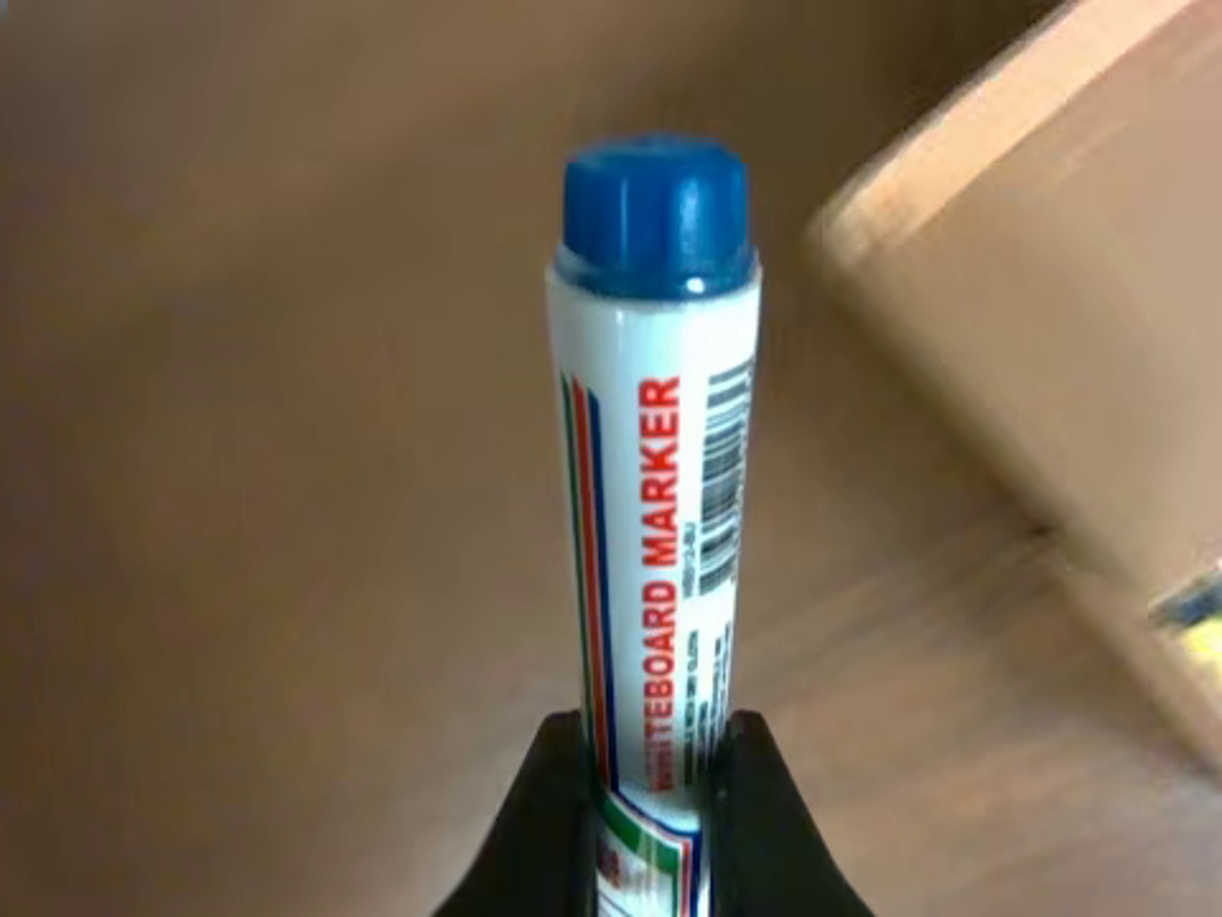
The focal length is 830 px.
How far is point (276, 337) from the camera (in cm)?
34.7
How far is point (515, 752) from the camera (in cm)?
35.8
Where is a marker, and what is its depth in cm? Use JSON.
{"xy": [655, 271], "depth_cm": 5.8}
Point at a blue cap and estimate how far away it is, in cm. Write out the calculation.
Pixel: (655, 189)
Endpoints: (563, 217), (747, 217)
Size in pixels = 747 − 563 = 184 px
Physical size ≈ 1.3 cm
Depth = focal length × physical size ÷ size in pixels = 830 × 1.3 ÷ 184 = 5.9 cm
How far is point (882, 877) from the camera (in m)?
0.346
